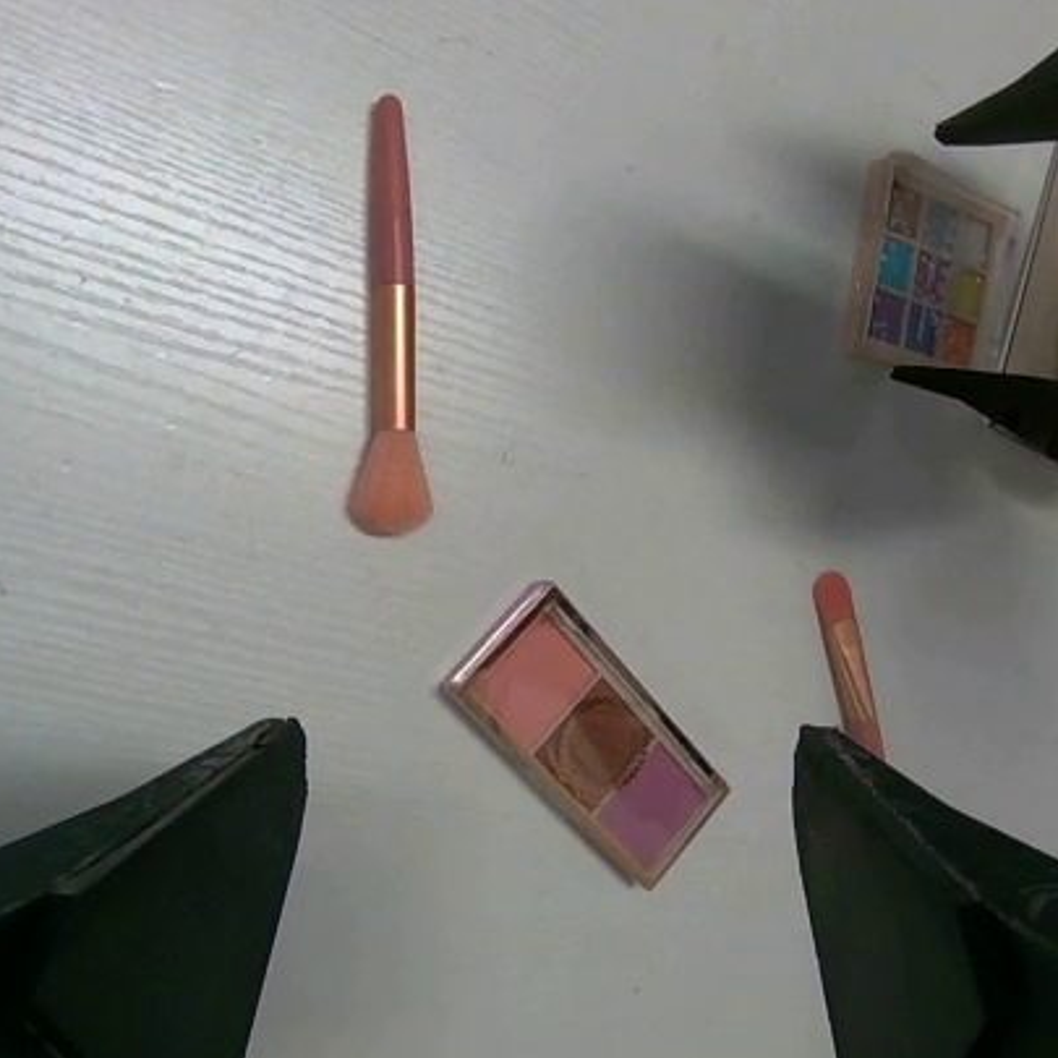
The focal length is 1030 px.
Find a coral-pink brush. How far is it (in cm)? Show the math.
Pixel: (387, 317)
Endpoints: (389, 95), (389, 536)
Apparent size = 536 − 95 = 441 px
Physical size ≈ 12.0 cm
Distance = focal length × physical size / apparent size = 1030 × 12.0 / 441 = 28.0 cm
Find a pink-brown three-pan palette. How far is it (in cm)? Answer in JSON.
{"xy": [589, 732], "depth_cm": 33.2}
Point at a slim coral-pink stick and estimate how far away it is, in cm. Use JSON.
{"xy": [842, 667], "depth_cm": 38.6}
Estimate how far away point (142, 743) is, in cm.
27.1
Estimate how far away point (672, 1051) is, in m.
0.375
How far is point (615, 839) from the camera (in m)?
0.342
